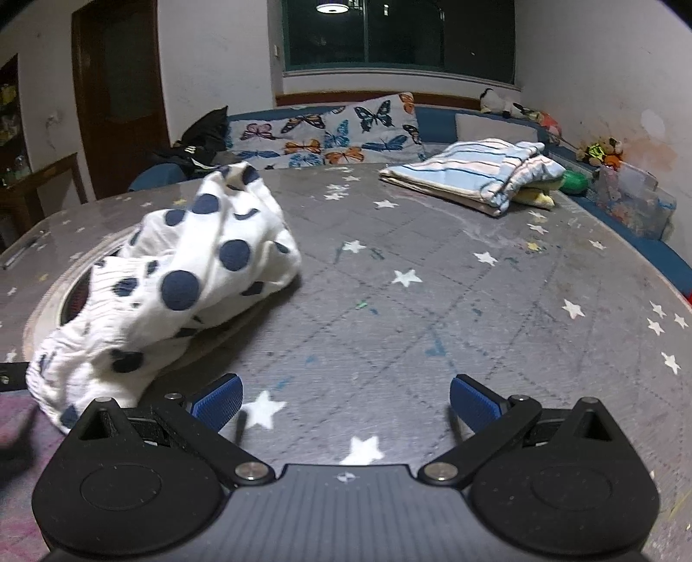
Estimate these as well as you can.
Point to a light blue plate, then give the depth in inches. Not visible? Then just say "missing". missing
